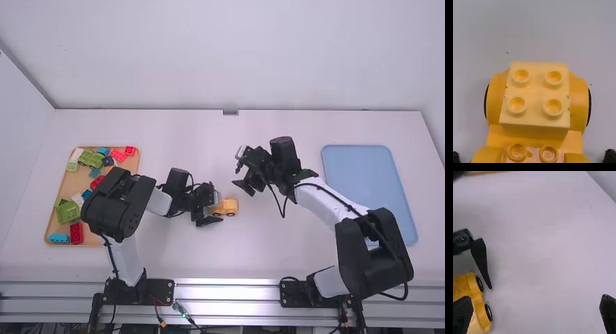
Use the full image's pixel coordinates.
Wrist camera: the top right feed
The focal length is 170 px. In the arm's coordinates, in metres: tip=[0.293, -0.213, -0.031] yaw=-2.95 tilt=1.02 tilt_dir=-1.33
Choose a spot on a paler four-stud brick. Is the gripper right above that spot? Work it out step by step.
Paler four-stud brick: at (536, 96)
Where the gripper would land: (531, 159)
Error right in the picture ≈ 0.004 m
Error up in the picture ≈ 0.022 m
Picture right, in the arm's axes = (cos(yaw), sin(yaw)) = (cos(-2.95), sin(-2.95)) = (-0.982, -0.190)
Picture up, in the arm's axes = (-sin(yaw), cos(yaw)) = (0.190, -0.982)
Move = error right · picture right + error up · picture up = 0.004 · (-0.982, -0.190) + 0.022 · (0.190, -0.982) = (0.000, -0.022) m
Goal = tip + move = (0.293, -0.213) + (0.000, -0.022) = (0.293, -0.235) m
Distance to move = √(0.000² + (-0.022)²) = 0.022 m
Lined up (within 0.02 m)? 0.022 ≥ 0.02, so no
